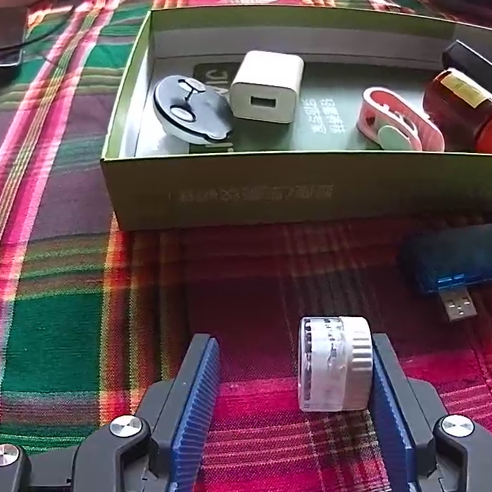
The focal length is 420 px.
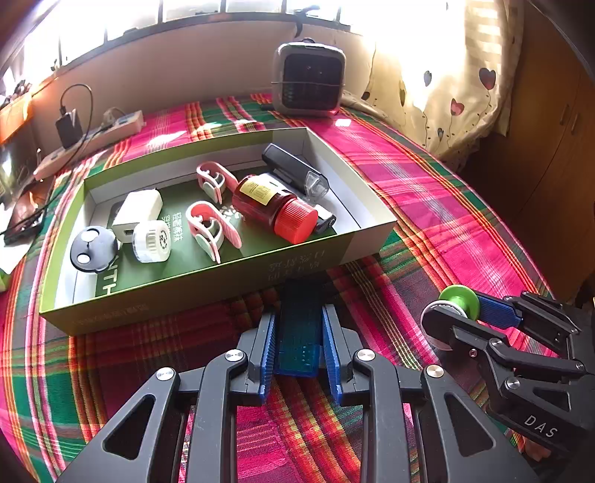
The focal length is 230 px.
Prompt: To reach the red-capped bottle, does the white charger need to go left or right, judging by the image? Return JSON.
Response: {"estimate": "right"}

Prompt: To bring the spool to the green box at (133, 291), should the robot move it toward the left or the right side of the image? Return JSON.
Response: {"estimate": "left"}

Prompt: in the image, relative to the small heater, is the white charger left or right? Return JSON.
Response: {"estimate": "left"}

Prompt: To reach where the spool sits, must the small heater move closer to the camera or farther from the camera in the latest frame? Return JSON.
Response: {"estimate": "closer"}

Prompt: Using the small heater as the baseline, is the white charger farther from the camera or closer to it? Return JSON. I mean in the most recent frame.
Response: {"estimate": "closer"}

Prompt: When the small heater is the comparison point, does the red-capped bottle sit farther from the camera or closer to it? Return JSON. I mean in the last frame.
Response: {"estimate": "closer"}

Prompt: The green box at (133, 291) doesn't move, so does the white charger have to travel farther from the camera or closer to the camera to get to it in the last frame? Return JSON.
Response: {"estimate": "closer"}

